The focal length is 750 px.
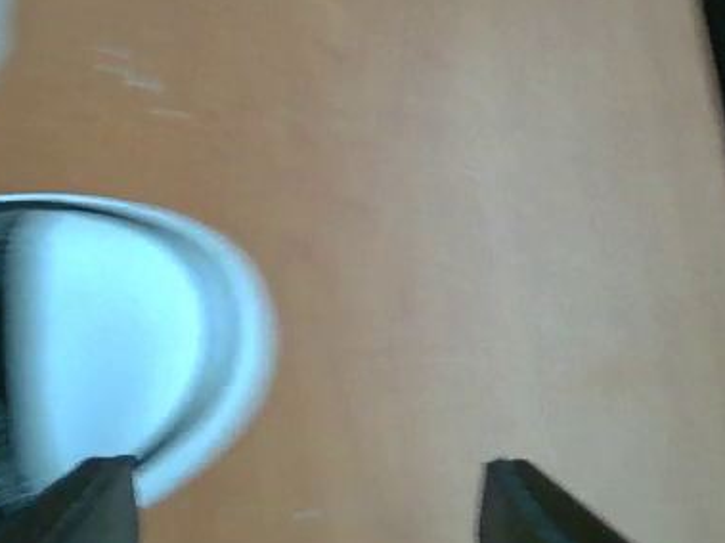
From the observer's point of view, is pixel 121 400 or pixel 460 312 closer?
pixel 121 400

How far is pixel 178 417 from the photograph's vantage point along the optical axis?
17.3cm

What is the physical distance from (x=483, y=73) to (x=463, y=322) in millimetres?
83

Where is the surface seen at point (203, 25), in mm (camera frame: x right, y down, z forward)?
(-50, -77, 228)

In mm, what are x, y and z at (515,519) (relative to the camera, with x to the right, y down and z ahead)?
(17, 28, 88)

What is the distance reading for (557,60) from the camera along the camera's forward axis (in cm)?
25.4

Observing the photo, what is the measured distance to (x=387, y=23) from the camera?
0.243 m

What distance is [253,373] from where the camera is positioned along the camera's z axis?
19.2cm

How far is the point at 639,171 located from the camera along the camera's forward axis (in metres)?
0.253

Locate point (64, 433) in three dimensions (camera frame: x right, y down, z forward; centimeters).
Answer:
(-6.7, 3.6, 16.5)

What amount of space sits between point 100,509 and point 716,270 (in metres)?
0.223

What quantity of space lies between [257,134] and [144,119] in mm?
34

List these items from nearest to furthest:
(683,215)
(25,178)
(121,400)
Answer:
(121,400), (25,178), (683,215)

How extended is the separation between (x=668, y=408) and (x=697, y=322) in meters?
0.030

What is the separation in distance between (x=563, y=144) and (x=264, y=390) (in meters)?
0.125

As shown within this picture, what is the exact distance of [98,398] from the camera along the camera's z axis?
6.58 inches

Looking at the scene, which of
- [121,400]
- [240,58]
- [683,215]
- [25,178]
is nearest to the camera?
[121,400]

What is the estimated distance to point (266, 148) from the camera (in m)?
0.226

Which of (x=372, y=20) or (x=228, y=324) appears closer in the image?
(x=228, y=324)

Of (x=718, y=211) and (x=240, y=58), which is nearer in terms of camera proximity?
(x=240, y=58)

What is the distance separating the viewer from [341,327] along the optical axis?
221mm

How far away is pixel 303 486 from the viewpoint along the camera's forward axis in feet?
0.689

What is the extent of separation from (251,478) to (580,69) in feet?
0.557
